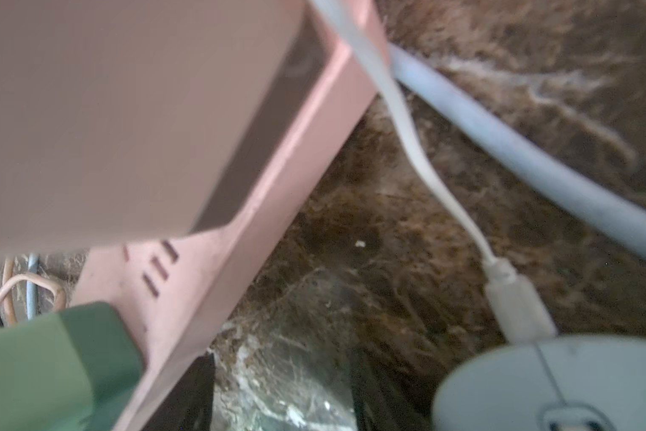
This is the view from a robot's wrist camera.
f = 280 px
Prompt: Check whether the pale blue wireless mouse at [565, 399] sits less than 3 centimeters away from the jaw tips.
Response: no

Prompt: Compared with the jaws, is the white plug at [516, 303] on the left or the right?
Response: Right, judging by the image.

